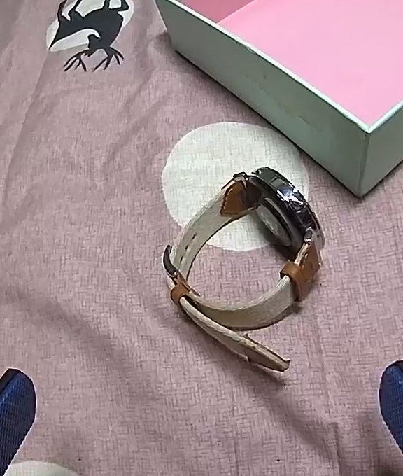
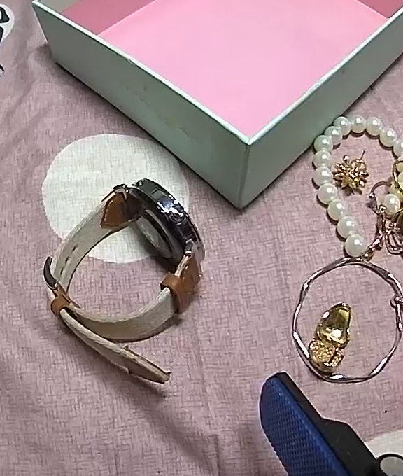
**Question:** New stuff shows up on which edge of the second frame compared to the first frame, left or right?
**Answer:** right

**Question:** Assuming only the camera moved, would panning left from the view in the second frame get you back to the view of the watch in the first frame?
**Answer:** yes

